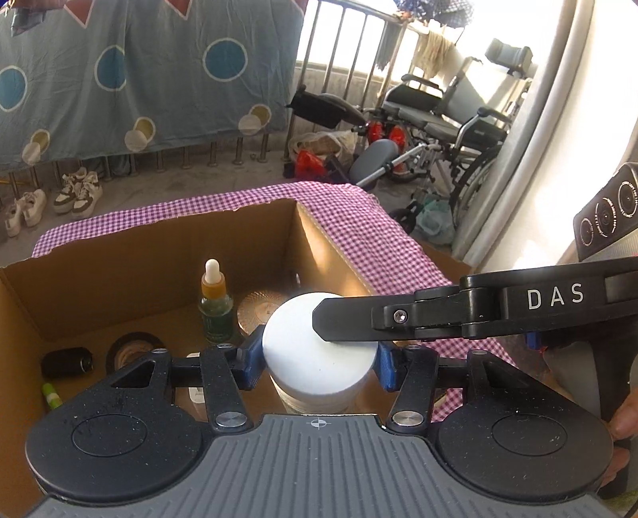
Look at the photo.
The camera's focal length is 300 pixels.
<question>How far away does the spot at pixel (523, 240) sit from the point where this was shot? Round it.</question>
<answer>94 cm</answer>
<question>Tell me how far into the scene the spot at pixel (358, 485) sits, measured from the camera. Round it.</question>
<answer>4 cm</answer>
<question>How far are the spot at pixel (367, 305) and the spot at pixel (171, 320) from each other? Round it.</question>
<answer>24 cm</answer>
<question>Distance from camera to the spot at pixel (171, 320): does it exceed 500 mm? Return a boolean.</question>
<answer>false</answer>
